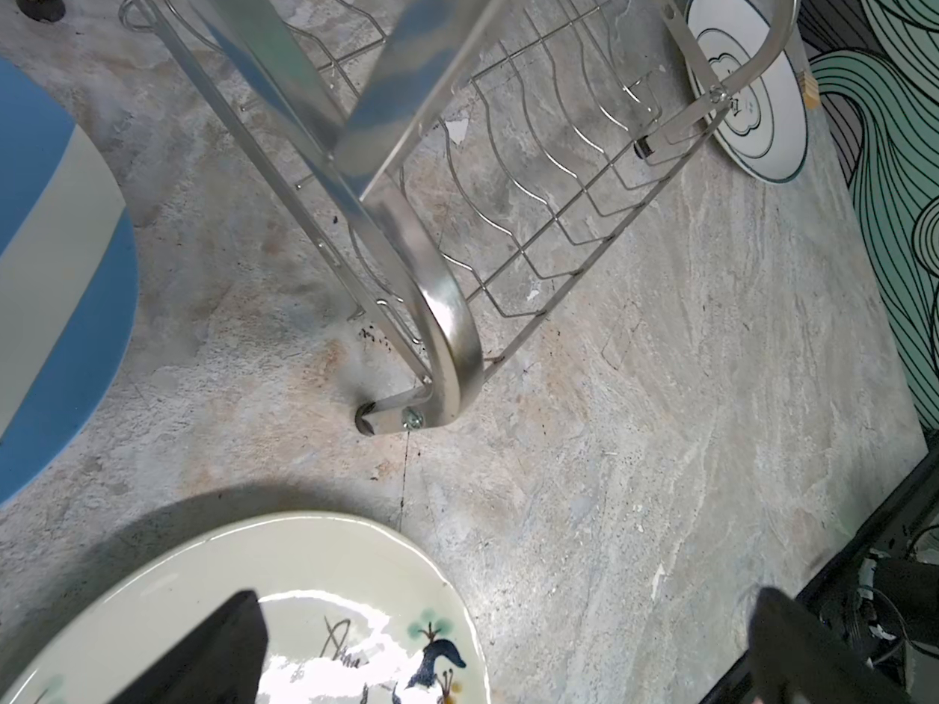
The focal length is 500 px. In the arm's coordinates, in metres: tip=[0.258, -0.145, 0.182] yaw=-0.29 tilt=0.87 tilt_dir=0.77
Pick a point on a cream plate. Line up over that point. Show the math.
Cream plate: pixel (365, 616)
Spot straight below the gripper: (323, 530)
Error right in the picture ≈ 0.025 m
Error up in the picture ≈ -0.038 m
Picture right, in the arm's axes = (cos(yaw), sin(yaw)) = (cos(-0.29), sin(-0.29)) = (0.958, -0.286)
Picture up, in the arm's axes = (-sin(yaw), cos(yaw)) = (0.286, 0.958)
Move = error right * picture right + error up * picture up = 0.025 * (0.958, -0.286) + (-0.038) * (0.286, 0.958) = (0.013, -0.044) m
Target = tip + move = (0.258, -0.145) + (0.013, -0.044) = (0.271, -0.189) m
Length of the move = sqrt(0.013^2 + (-0.044)^2) = 0.046 m
Lined up before the move (within 0.02 m)? 0.046 >= 0.02, so no
